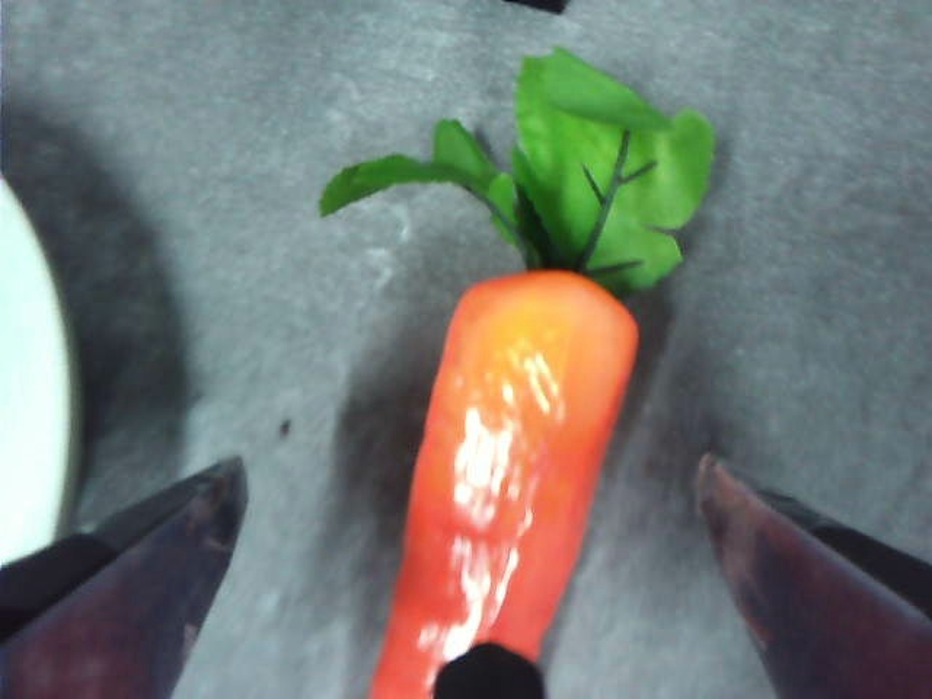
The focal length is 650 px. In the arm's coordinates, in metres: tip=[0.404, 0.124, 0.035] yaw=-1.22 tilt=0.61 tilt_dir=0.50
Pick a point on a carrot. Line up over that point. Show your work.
Carrot: at (539, 357)
Spot straight below the gripper: (477, 474)
Error right in the image ≈ 0.013 m
Error up in the image ≈ 0.020 m
Image right, in the arm's axes = (cos(yaw), sin(yaw)) = (cos(-1.22), sin(-1.22)) = (0.344, -0.939)
Image up, in the arm's axes = (-sin(yaw), cos(yaw)) = (0.939, 0.344)
Move = error right × image right + error up × image up = 0.013 × (0.344, -0.939) + 0.020 × (0.939, 0.344) = (0.023, -0.005) m
New position = tip + move = (0.404, 0.124) + (0.023, -0.005) = (0.427, 0.119) m
Length of the move = √(0.023² + (-0.005)²) = 0.024 m
Lined up already (within 0.02 m)? 0.024 ≥ 0.02, so no
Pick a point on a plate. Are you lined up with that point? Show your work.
Plate: at (37, 396)
Spot straight below the gripper: (477, 474)
Error right in the image ≈ -0.106 m
Error up in the image ≈ 0.018 m
Image right, in the arm's axes = (cos(yaw), sin(yaw)) = (cos(-1.22), sin(-1.22)) = (0.344, -0.939)
Image up, in the arm's axes = (-sin(yaw), cos(yaw)) = (0.939, 0.344)
Move = error right × image right + error up × image up = -0.106 × (0.344, -0.939) + 0.018 × (0.939, 0.344) = (-0.020, 0.106) m
New position = tip + move = (0.404, 0.124) + (-0.020, 0.106) = (0.384, 0.230) m
Length of the move = √((-0.020)² + 0.106²) = 0.108 m
Lined up (within 0.02 m)? 0.108 ≥ 0.02, so no
